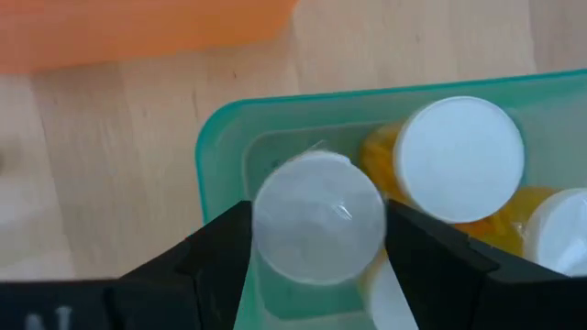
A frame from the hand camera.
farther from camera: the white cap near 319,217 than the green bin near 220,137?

No

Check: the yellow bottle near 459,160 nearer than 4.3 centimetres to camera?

No

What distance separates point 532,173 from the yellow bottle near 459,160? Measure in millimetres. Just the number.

116

